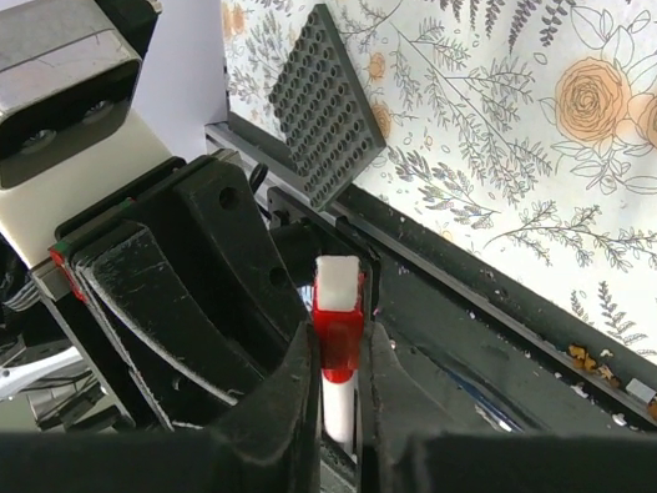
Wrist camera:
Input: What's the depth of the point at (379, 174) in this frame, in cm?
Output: 42.6 cm
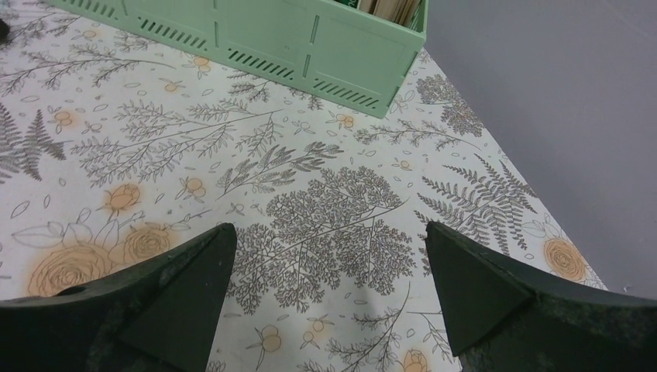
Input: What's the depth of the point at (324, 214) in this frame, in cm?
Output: 25.2 cm
